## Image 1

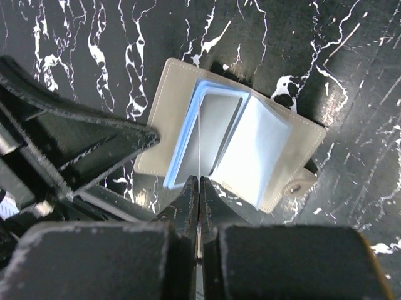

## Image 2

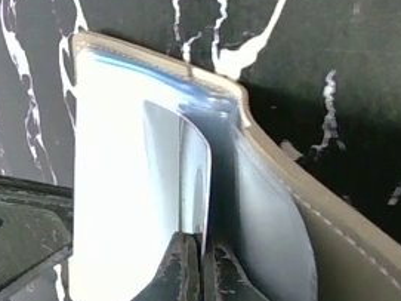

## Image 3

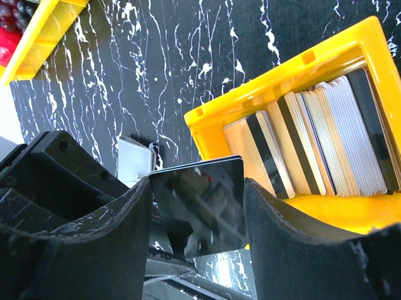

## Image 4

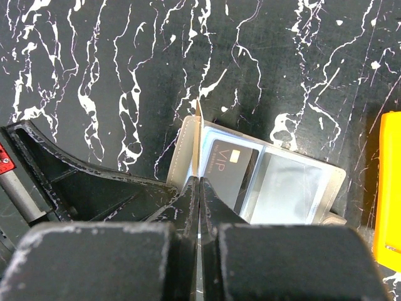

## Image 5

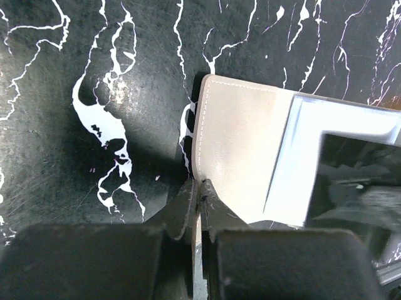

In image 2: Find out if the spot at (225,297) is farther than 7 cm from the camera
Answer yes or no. yes
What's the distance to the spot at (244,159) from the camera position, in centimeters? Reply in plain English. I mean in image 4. I'd say 22.5 cm.
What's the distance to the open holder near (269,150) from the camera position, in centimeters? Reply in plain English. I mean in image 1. 21.1 cm or so.
